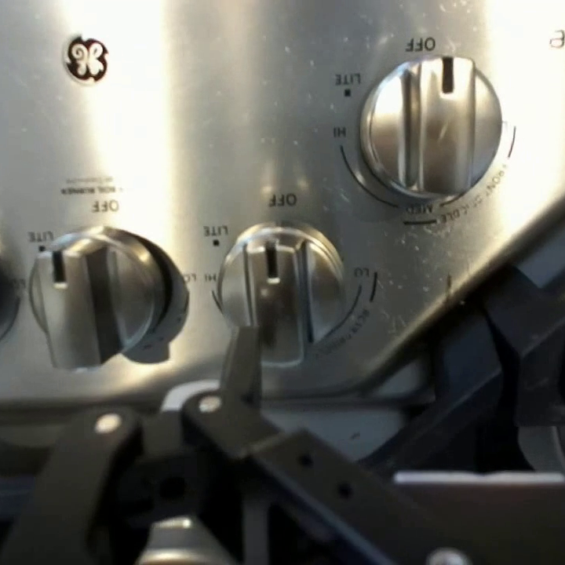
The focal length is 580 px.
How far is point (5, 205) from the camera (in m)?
0.202
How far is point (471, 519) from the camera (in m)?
0.087
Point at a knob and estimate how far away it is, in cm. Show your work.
Pixel: (431, 120)
Endpoints: (431, 57), (431, 198)
Size in the image = 198 - 57 = 141 px
Actual size ≈ 3.8 cm
Depth = focal length * actual size / size in the image = 580 * 3.8 / 141 = 15.6 cm
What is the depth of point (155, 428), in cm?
11.6
